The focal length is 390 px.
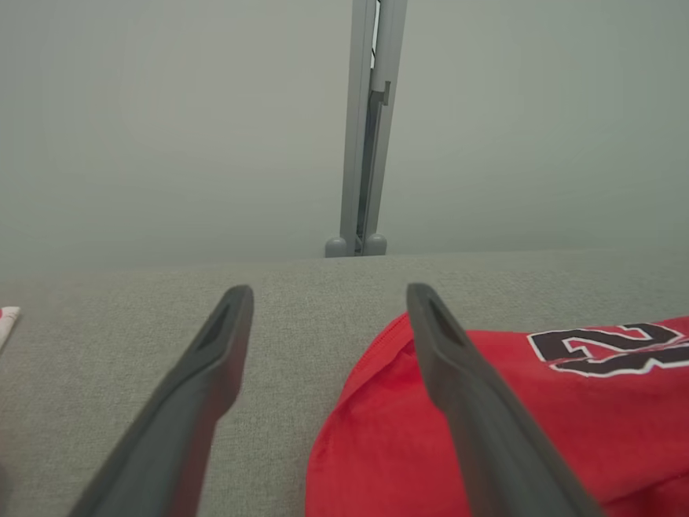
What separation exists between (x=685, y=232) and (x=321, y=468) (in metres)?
0.97

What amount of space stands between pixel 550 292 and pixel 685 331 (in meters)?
0.16

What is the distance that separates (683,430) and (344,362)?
18.7 centimetres

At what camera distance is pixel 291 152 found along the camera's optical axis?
61.0 cm

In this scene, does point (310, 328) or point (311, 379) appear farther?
point (310, 328)

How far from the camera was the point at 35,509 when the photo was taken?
0.589 ft

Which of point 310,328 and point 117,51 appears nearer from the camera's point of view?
point 310,328

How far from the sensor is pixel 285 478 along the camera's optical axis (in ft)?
0.66

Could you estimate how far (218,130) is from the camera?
1.888ft

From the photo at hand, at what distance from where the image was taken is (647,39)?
23.25 inches

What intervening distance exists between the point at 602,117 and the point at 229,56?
1.991 feet

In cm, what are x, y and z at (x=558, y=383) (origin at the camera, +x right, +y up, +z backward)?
(11.1, -6.5, -19.9)

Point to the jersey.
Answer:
(620, 407)

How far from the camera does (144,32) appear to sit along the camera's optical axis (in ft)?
1.63

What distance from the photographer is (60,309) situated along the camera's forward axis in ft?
1.06

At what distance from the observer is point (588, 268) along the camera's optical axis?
0.42m

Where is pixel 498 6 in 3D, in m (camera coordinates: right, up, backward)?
(0.218, 0.356, -0.546)

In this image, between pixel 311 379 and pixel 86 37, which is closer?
pixel 311 379
